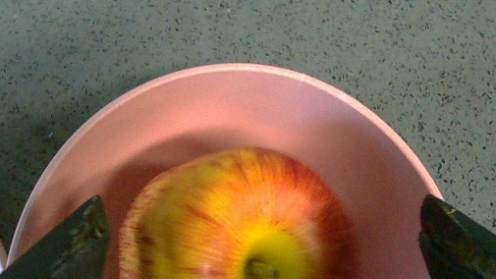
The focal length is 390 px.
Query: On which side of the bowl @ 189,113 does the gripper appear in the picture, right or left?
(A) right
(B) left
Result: A
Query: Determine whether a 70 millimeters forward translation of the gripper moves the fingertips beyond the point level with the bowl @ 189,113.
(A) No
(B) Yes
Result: B
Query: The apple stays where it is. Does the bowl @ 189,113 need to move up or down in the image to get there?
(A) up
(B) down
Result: B
